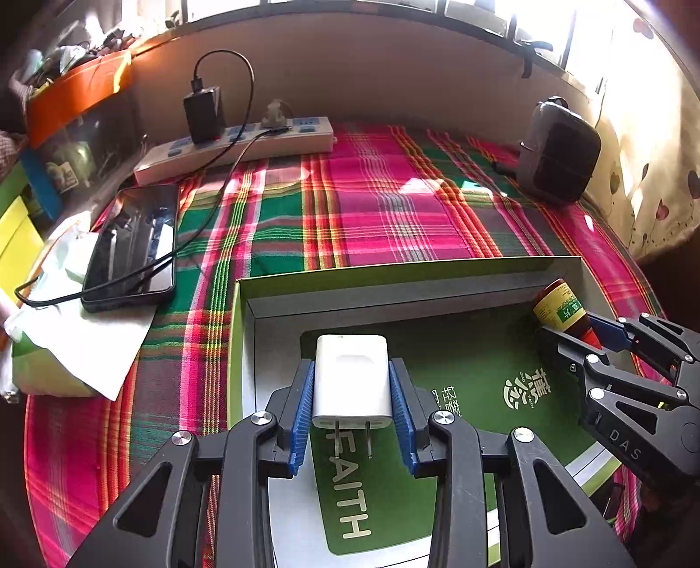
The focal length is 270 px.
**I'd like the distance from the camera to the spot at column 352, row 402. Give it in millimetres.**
102 millimetres

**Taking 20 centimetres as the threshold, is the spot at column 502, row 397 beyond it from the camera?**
nope

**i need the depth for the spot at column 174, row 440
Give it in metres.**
0.059 metres

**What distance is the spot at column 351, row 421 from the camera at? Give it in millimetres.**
103 millimetres

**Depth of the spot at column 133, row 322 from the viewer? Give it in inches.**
5.1 inches

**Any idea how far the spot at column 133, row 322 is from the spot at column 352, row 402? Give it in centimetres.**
14.4 centimetres

